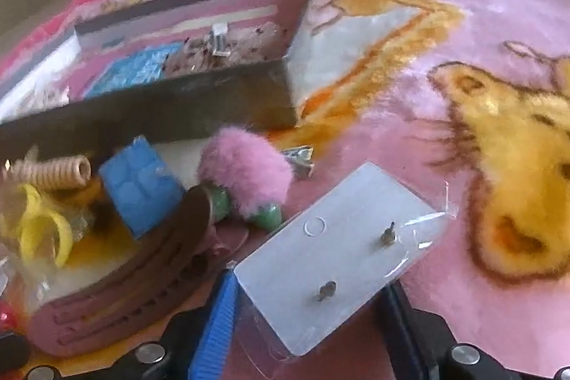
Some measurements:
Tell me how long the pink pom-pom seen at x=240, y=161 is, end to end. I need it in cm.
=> Roughly 3.7 cm at its longest.
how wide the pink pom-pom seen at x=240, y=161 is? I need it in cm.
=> Looks like 2.5 cm.
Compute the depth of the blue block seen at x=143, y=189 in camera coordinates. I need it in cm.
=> That's 15.3 cm.
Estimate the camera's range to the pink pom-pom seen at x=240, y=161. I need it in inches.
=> I'd say 5.4 in.
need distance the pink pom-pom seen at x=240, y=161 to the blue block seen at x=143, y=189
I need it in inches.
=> Just about 2.0 in.
